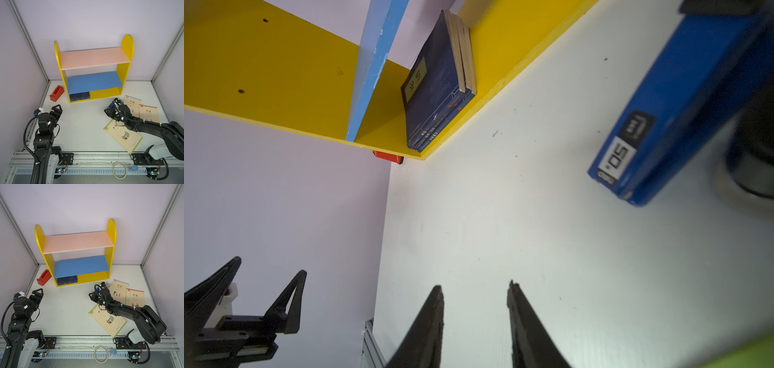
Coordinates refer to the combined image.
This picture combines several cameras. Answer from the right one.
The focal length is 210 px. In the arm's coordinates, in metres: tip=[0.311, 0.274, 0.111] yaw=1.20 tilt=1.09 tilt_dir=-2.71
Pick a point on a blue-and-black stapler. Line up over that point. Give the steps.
Blue-and-black stapler: at (676, 105)
Spot straight below the gripper: (587, 270)
Gap right in the image: about 0.067 m
Gap up in the image: about 0.082 m
Image right, in the arm's axes = (cos(yaw), sin(yaw)) = (cos(1.20), sin(1.20)) = (0.362, 0.932)
Image up, in the arm's axes = (-sin(yaw), cos(yaw)) = (-0.932, 0.362)
Move = gap right * image right + gap up * image up = 0.067 * (0.362, 0.932) + 0.082 * (-0.932, 0.362) = (-0.052, 0.092) m
Goal = tip + move = (0.311, 0.274) + (-0.052, 0.092) = (0.259, 0.366) m
Length of the move = sqrt((-0.052)^2 + 0.092^2) = 0.106 m
Lined up before the move (within 0.02 m)? 0.106 >= 0.02, so no
